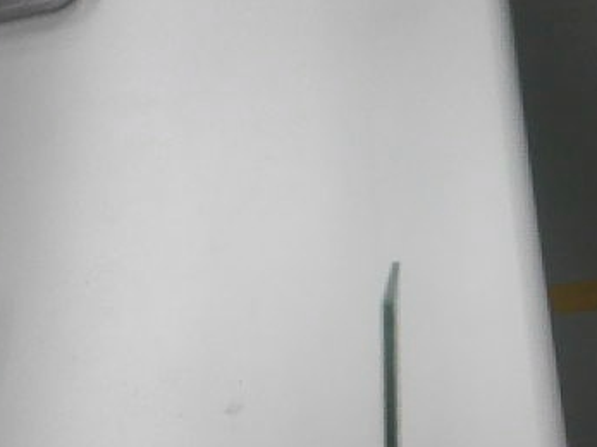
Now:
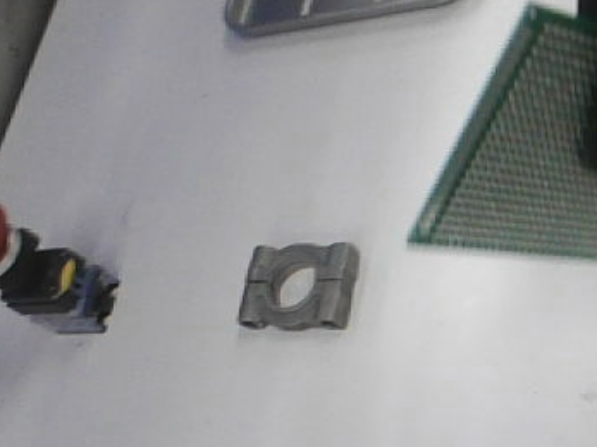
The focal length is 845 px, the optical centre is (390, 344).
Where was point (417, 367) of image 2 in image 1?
[52, 407]
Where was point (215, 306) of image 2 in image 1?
out of view
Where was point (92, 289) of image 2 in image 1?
out of view
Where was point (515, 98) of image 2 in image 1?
moved
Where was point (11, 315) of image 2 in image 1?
out of view
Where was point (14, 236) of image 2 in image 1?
out of view
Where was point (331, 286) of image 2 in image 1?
out of view
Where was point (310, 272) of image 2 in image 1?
out of view
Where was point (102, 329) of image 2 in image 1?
out of view
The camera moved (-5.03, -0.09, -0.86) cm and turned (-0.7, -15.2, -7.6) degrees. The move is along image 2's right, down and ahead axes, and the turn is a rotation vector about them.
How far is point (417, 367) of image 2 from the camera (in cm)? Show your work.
Same point in image 1: (52, 407)
Lens distortion: small
Without the rotation = (52, 407) rotated by (0.7, 15.2, 7.6) degrees = (288, 365)
Shift in x = 288 − 417 = -129 px
Pixels from centre = 288 − 390 = -102 px
Depth = (focal length × move right − pixels from centre × move ahead) ÷ shift = (845 × (-5.03) − (-102) × (-0.86)) ÷ (-129) = (-4250.35 − 87.72) ÷ (-129) = -4338.07 ÷ (-129) = 33.6 cm
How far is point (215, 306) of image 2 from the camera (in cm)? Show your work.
Same point in image 1: out of view, so can't triangulate
Estimated depth ≈ 39.9 cm
